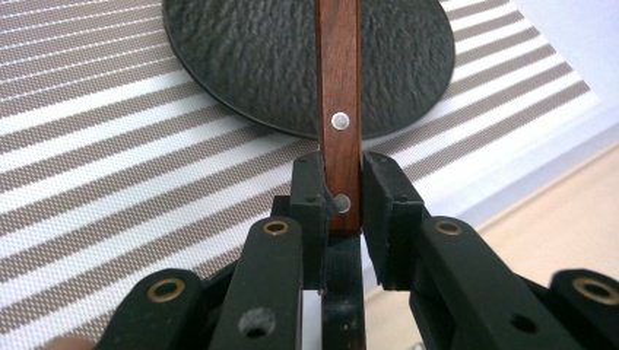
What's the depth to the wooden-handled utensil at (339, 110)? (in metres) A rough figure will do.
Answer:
0.10 metres
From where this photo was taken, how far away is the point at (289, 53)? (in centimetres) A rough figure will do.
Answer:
22 centimetres
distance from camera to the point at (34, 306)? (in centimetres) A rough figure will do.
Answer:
15 centimetres
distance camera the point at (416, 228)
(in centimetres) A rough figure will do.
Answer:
8 centimetres
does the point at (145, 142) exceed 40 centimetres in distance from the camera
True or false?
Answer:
False
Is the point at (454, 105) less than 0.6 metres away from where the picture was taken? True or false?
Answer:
True
